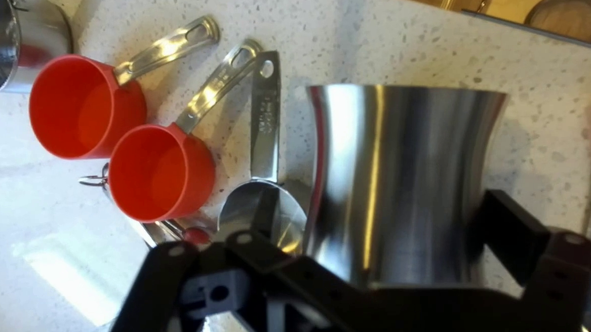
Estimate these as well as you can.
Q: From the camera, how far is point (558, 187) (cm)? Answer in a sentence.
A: From where the picture was taken, point (558, 187) is about 16.3 centimeters away.
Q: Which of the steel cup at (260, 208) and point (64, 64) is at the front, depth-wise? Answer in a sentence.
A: Between the steel cup at (260, 208) and point (64, 64), the one closer to the camera is the steel cup at (260, 208).
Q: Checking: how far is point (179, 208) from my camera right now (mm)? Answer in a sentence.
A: The camera sees point (179, 208) at a depth of 230 millimeters.
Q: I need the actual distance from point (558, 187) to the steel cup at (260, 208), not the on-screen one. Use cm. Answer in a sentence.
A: The distance separating point (558, 187) and the steel cup at (260, 208) is roughly 13.3 centimeters.
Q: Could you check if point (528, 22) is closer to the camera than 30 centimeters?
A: no
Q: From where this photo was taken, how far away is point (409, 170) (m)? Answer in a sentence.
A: Looking through the camera, point (409, 170) is about 0.119 meters away.
